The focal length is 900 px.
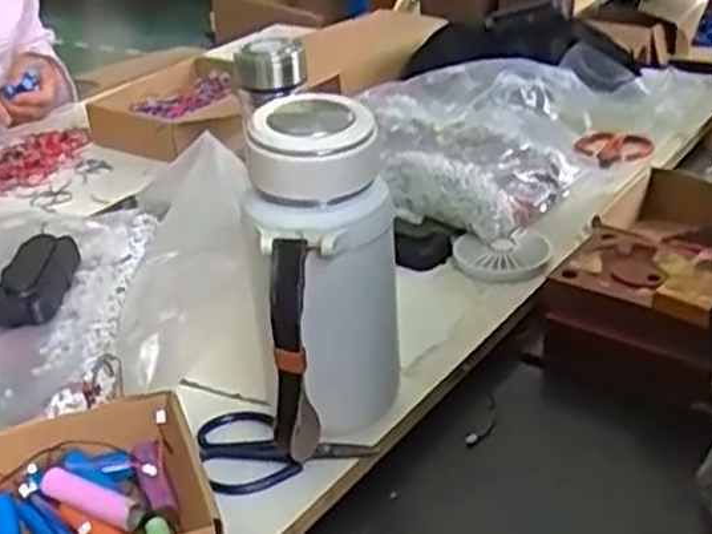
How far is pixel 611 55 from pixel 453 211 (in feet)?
1.67

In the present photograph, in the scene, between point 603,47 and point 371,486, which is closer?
point 371,486

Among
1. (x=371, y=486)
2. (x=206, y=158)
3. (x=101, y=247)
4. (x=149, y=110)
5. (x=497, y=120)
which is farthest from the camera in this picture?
(x=149, y=110)

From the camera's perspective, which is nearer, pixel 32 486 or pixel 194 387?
pixel 32 486

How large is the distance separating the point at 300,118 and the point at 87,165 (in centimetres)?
62.6

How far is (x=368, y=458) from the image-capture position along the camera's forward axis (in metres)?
0.62

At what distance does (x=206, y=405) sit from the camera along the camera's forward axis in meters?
0.69

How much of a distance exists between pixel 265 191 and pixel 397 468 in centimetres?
22.5

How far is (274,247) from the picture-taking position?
0.54 m

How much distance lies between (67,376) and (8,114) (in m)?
0.66

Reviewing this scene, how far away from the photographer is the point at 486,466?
2.130ft

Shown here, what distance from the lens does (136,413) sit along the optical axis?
1.935ft

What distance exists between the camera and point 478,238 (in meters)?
0.83

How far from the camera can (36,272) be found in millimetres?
716

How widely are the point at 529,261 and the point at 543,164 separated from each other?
0.13 meters

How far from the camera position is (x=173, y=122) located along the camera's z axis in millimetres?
1093

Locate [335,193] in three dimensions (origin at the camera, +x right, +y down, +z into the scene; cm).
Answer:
(-1.3, -4.5, 55.3)

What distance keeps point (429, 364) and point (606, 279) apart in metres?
0.17

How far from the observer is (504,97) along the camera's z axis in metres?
1.03

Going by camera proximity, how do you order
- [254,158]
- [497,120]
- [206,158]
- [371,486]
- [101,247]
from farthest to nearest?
[497,120]
[101,247]
[206,158]
[371,486]
[254,158]

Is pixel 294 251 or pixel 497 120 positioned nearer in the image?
pixel 294 251

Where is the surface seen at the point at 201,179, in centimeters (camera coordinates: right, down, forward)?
(-11.7, -6.6, 68.0)

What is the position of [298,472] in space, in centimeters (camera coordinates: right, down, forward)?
(-3.8, 13.7, 60.0)
